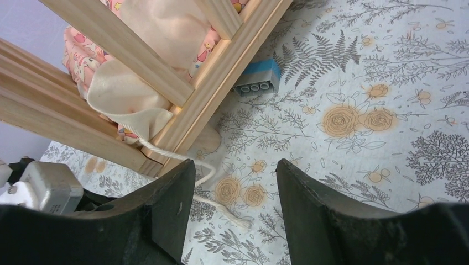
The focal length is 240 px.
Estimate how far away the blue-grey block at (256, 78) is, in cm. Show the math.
True size ≈ 4.9 cm
Endpoints: (253, 62), (259, 94)
Size in pixels = √((259 − 253)² + (94 − 62)²) = 33 px
Distance = focal length × true size / size in pixels = 240 × 4.9 / 33 = 35.6 cm
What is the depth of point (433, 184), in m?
0.22
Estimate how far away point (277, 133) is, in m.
0.33
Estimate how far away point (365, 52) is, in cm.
31.4
